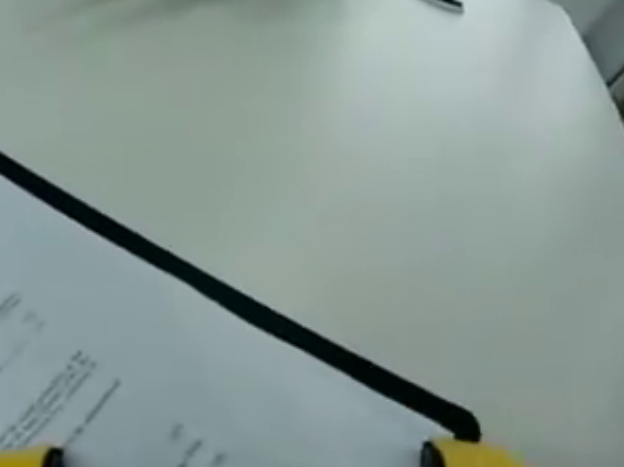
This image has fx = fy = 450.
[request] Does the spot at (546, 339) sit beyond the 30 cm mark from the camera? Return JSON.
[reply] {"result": false}
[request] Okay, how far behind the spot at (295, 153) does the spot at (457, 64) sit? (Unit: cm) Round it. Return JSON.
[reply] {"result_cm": 18}
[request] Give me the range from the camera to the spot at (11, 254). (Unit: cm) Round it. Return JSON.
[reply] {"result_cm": 16}
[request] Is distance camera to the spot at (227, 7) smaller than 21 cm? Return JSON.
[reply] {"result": false}
